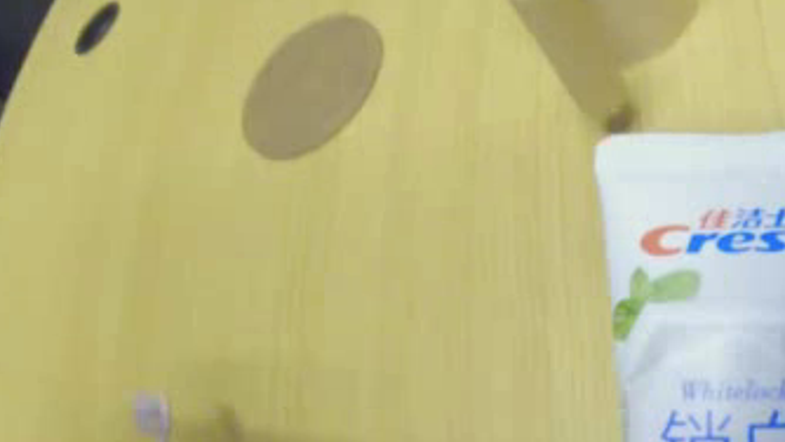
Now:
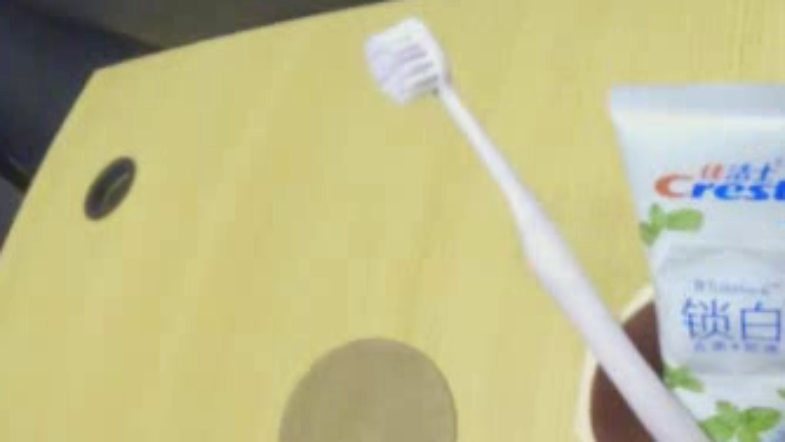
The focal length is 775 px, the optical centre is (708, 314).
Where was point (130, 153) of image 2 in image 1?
[113, 0]
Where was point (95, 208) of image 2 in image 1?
[84, 46]
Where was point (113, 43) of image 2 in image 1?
out of view
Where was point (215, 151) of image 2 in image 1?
out of view
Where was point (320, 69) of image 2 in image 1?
out of view
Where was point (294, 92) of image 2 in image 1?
out of view
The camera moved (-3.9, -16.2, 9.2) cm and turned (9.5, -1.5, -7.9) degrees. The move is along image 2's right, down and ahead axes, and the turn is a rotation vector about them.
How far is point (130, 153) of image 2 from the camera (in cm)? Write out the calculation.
Match in image 1: (113, 0)
Lens distortion: too large to triangulate
Estimated depth ≈ 42.4 cm
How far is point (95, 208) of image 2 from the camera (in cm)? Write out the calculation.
Match in image 1: (84, 46)
Lens distortion: too large to triangulate
Estimated depth ≈ 40.5 cm
